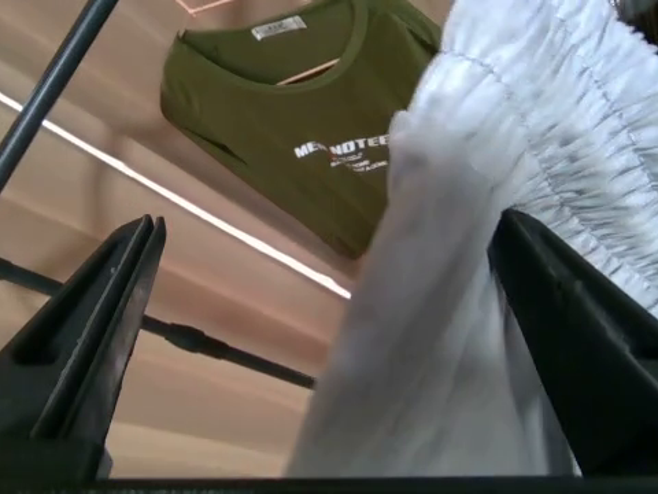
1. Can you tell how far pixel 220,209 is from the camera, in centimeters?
Depth: 72.2 centimeters.
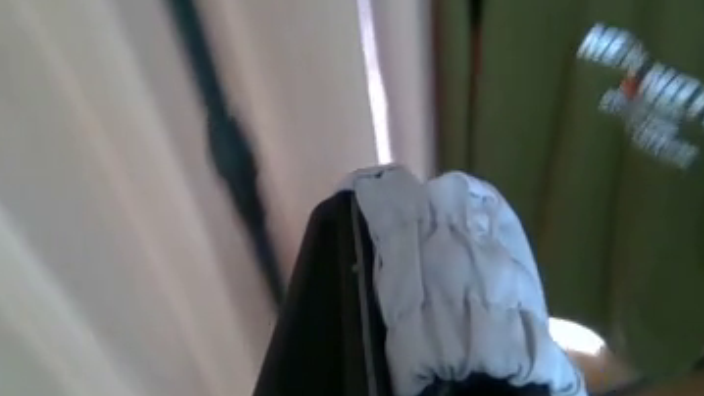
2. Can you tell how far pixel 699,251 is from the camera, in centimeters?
Depth: 57.4 centimeters.
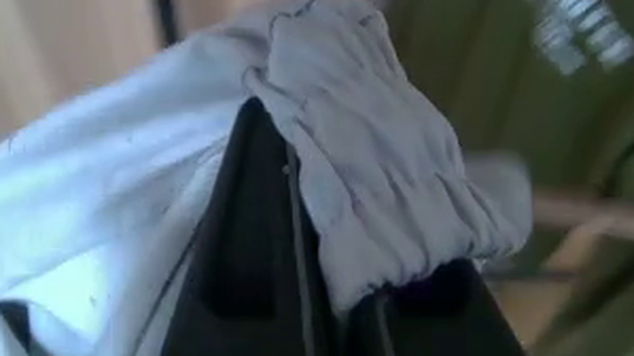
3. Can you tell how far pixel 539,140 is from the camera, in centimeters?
Depth: 66.8 centimeters.
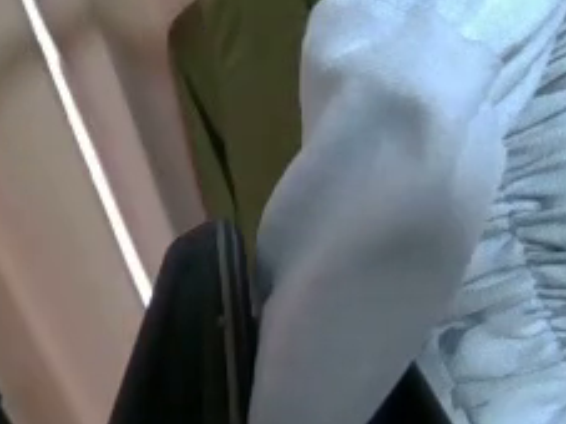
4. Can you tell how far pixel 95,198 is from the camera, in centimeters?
Depth: 71.0 centimeters.
